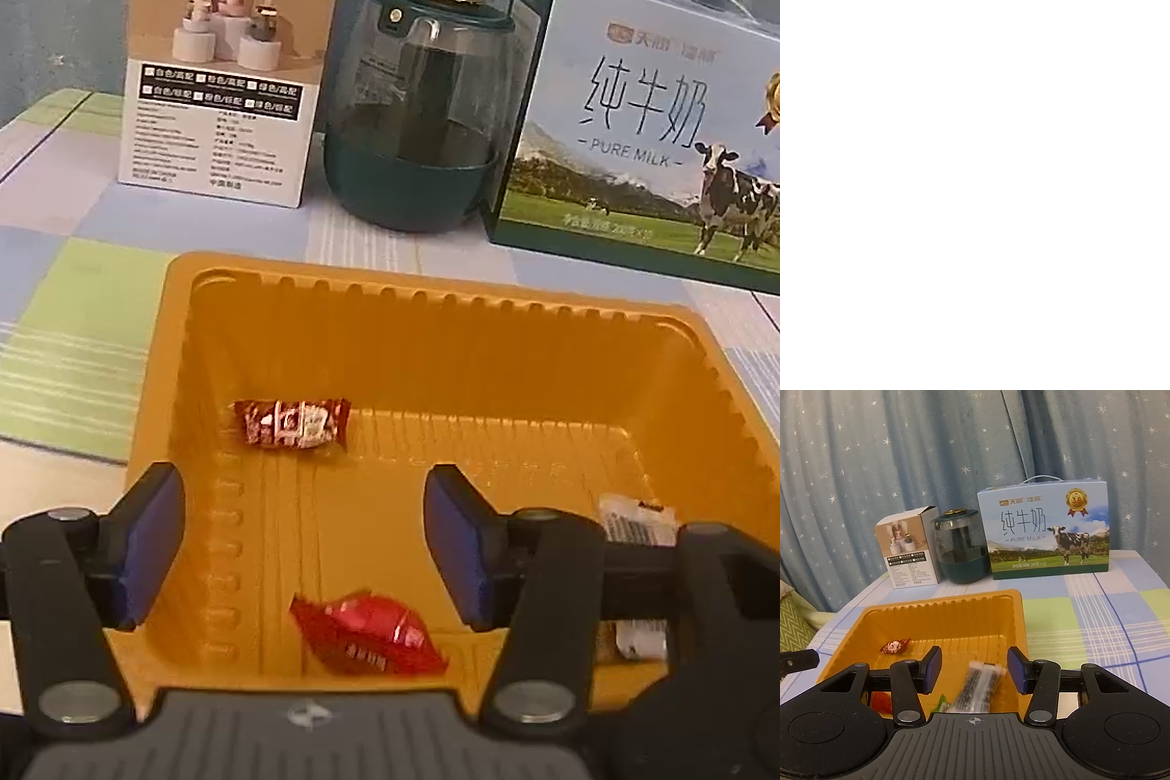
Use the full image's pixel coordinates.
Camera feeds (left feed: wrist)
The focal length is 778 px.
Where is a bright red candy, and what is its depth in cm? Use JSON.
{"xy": [370, 632], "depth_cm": 22.4}
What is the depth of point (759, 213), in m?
0.536
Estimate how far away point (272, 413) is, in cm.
34.5
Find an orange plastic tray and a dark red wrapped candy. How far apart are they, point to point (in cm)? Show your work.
Orange plastic tray: pixel (433, 315), depth ~ 36.4 cm
Dark red wrapped candy: pixel (292, 424), depth ~ 34.4 cm
Difference across the image ~ 8.2 cm
Depth difference = 36.4 - 34.4 = 2.0 cm
Total distance = sqrt(difference across the image**2 + depth difference**2) = sqrt(8.2**2 + 2.0**2) = 8.4 cm
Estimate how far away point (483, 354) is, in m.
0.373
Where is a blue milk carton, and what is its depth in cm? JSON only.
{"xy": [682, 154], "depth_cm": 52.0}
